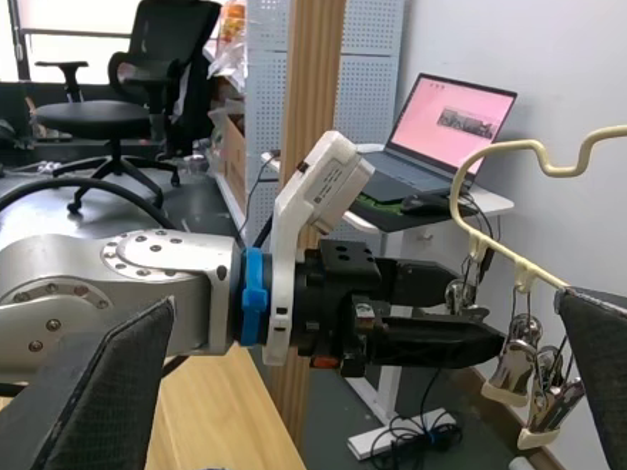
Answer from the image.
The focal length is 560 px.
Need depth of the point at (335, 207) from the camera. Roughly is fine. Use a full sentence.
The camera is separated from the point at (335, 207) by 26 cm.
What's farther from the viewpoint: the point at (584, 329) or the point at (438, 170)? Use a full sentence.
Comparing the point at (438, 170) and the point at (584, 329), the more distant object is the point at (438, 170).
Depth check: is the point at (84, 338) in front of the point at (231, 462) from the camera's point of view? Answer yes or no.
Yes
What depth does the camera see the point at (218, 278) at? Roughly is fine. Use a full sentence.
The camera sees the point at (218, 278) at a depth of 25 cm.
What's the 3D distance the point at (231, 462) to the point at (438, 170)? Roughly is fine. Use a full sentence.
The distance from the point at (231, 462) to the point at (438, 170) is 98 cm.
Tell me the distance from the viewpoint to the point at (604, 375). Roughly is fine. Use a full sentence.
Looking through the camera, the point at (604, 375) is about 9 cm away.
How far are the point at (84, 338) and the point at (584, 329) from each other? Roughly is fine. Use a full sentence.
In the real scene, the point at (84, 338) and the point at (584, 329) are separated by 8 cm, point to point.
